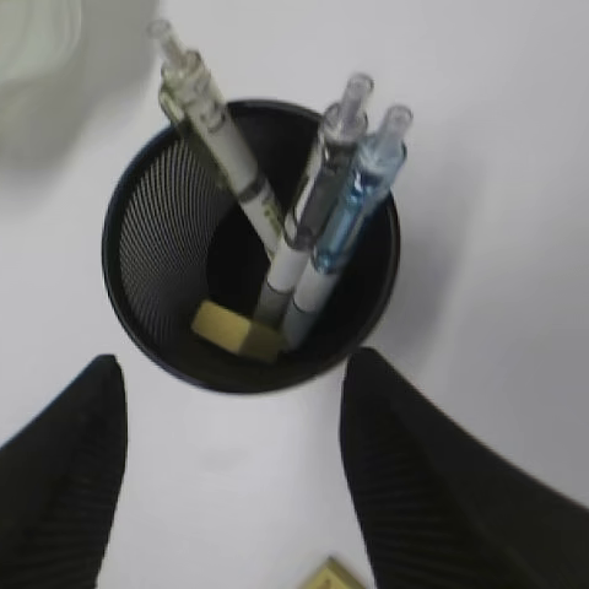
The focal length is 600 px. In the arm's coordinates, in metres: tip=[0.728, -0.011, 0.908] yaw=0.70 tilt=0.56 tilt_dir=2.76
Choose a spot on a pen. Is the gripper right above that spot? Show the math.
Pen: at (190, 97)
Going straight down, the gripper lands at: (285, 369)
Error right in the image ≈ -0.017 m
Error up in the image ≈ 0.070 m
Image right, in the arm's axes = (cos(yaw), sin(yaw)) = (cos(0.70), sin(0.70)) = (0.765, 0.644)
Image up, in the arm's axes = (-sin(yaw), cos(yaw)) = (-0.644, 0.765)
Move = error right * image right + error up * image up = -0.017 * (0.765, 0.644) + 0.070 * (-0.644, 0.765) = (-0.058, 0.043) m
Goal = tip + move = (0.728, -0.011) + (-0.058, 0.043) = (0.670, 0.032) m
Distance to move = sqrt((-0.058)^2 + 0.043^2) = 0.072 m
Lined up (within 0.02 m)? 0.072 >= 0.02, so no
